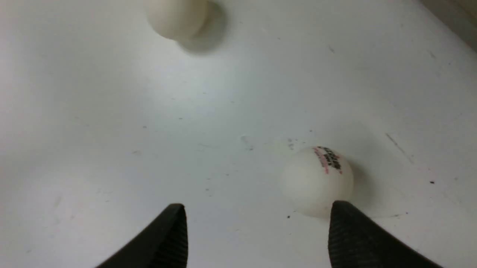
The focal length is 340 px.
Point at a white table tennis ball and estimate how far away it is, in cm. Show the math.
Position in the image: (317, 178)
Edges: (291, 202), (344, 158)
Apparent size = sqrt((344 - 291)^2 + (202 - 158)^2) = 69 px
True size: about 3.8 cm
Distance from the camera = focal length * true size / apparent size = 340 * 3.8 / 69 = 18.7 cm
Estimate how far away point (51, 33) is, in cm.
27.5
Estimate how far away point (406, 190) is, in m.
0.200
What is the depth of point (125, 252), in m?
0.083
